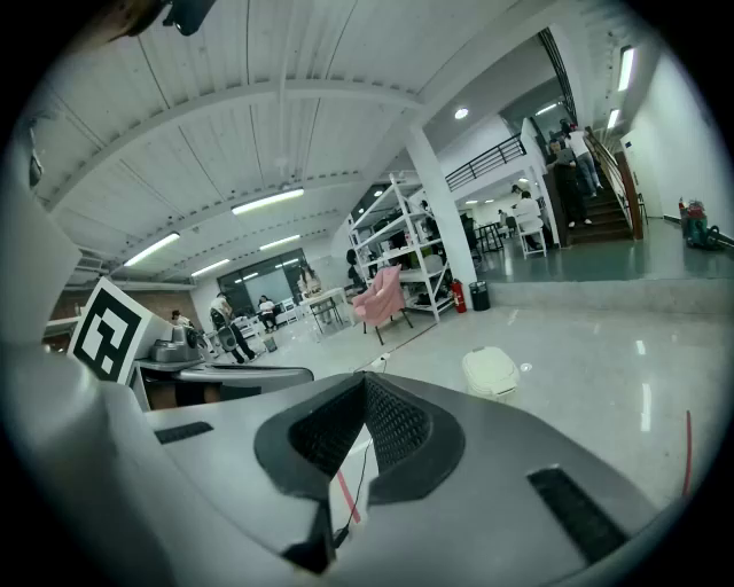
I'm trying to figure out if point (499, 288) or point (329, 247) is closer to the camera. Which?

point (499, 288)

Can you tell how far point (246, 237) is from the camera? (in meters)

3.90

What's nearer the camera in this picture, point (502, 157) or point (436, 317)?

point (436, 317)

Quick one: point (318, 177) or point (247, 329), which is farther out from the camera?

point (247, 329)

